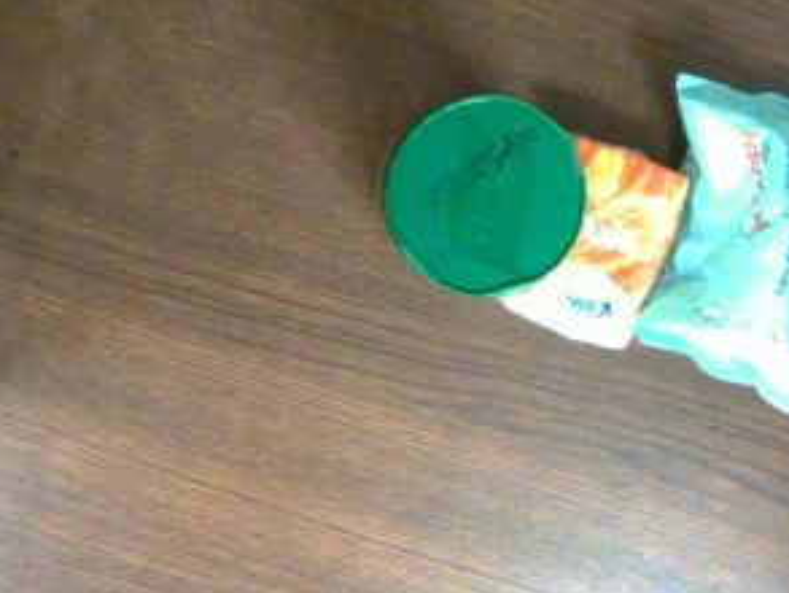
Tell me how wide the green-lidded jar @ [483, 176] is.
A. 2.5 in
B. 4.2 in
A
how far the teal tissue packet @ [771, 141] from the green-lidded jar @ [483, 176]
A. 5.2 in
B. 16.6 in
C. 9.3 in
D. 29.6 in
A
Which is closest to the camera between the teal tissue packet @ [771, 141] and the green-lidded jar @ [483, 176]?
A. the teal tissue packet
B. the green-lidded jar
B
